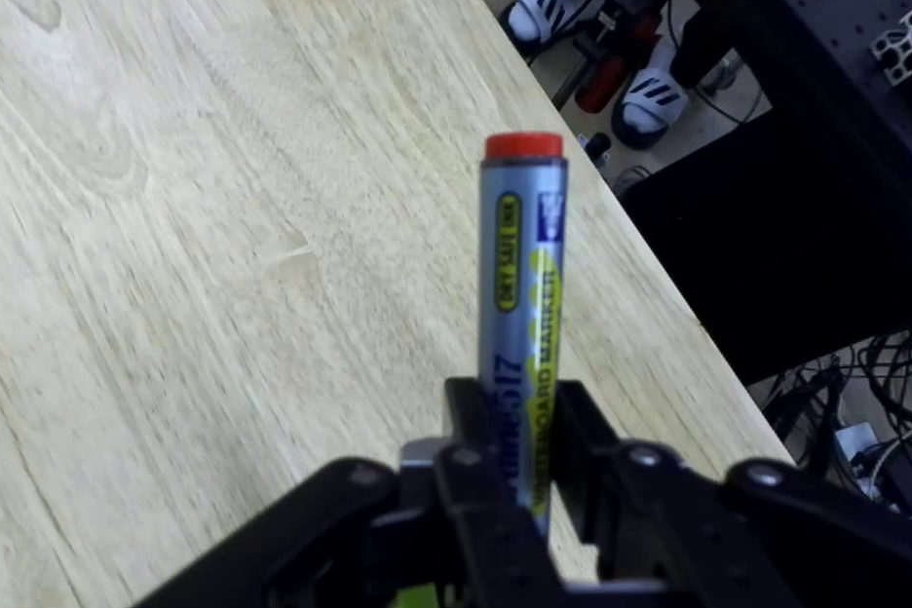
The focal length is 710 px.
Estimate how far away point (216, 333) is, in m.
0.313
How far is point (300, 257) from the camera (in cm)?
34.0
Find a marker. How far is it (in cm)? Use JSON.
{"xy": [521, 284], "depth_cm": 15.1}
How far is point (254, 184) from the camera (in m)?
0.346
